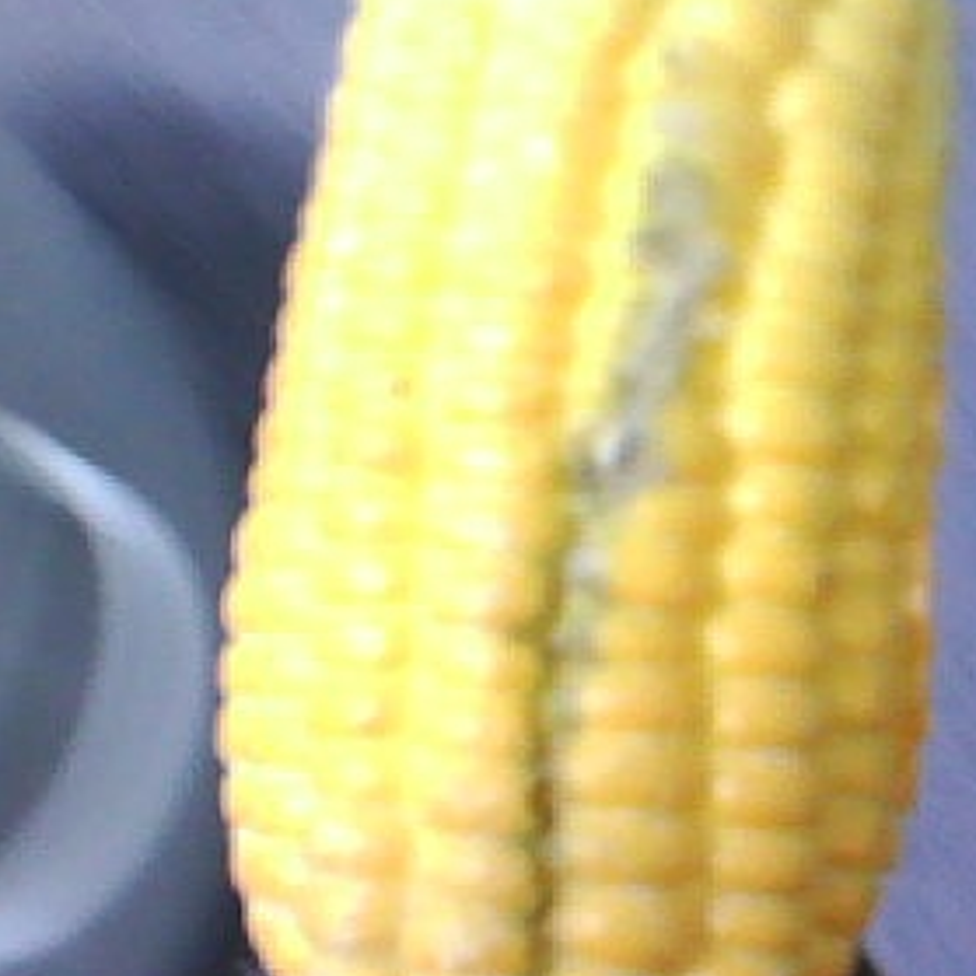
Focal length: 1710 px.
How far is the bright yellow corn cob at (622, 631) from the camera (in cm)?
8.6
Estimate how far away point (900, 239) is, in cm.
8.3
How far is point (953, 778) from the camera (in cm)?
31.7
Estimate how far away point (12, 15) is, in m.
0.440
